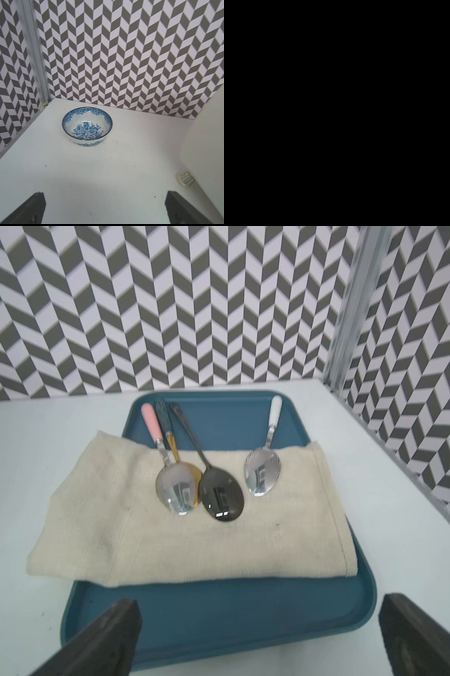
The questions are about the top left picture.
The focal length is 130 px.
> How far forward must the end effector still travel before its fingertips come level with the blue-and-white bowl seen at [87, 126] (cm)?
25.7 cm
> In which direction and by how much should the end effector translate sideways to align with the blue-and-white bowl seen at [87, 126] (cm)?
2.3 cm left
